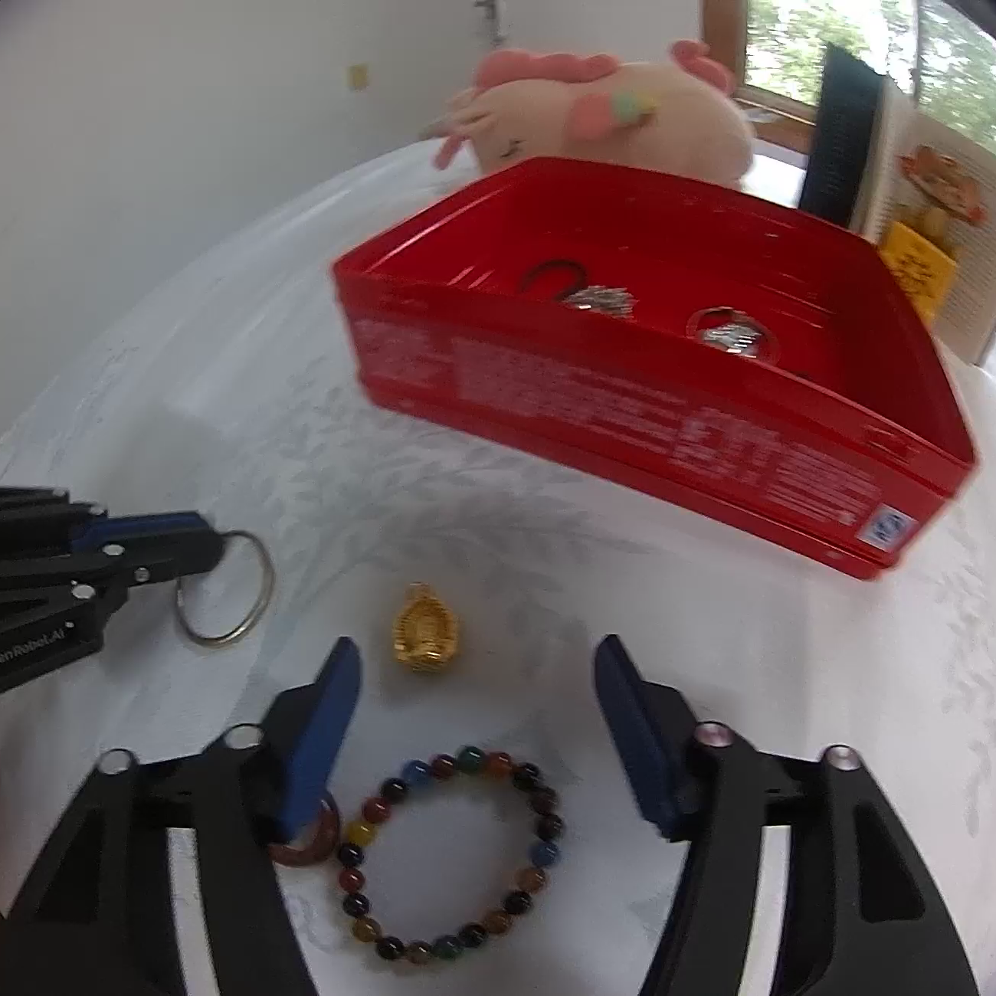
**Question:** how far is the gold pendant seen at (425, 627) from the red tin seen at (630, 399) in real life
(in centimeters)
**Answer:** 9.4 centimeters

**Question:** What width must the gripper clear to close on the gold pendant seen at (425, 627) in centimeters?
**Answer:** 2.1 centimeters

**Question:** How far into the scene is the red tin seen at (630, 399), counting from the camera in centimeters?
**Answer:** 13.8 centimeters

